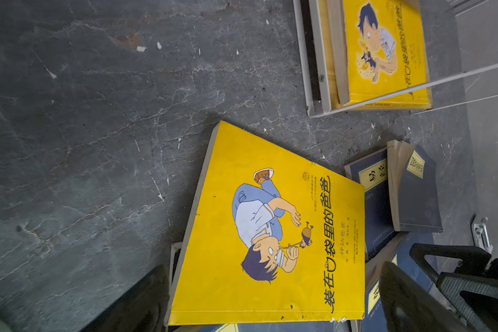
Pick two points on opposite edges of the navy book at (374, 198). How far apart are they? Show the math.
Actual size ≈ 13.1 cm
Opposite edges: (365, 156), (385, 244)
Apparent size = √((385 − 365)² + (244 − 156)²) = 90 px
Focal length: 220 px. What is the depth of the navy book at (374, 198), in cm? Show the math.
Depth = focal length × actual size ÷ apparent size = 220 × 13.1 ÷ 90 = 32.0 cm
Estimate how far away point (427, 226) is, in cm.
38.5
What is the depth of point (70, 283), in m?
0.143
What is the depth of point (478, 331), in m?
0.178
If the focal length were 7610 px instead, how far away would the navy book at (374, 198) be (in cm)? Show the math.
Depth = focal length × actual size ÷ apparent size = 7610 × 13.1 ÷ 90 = 1107.7 cm
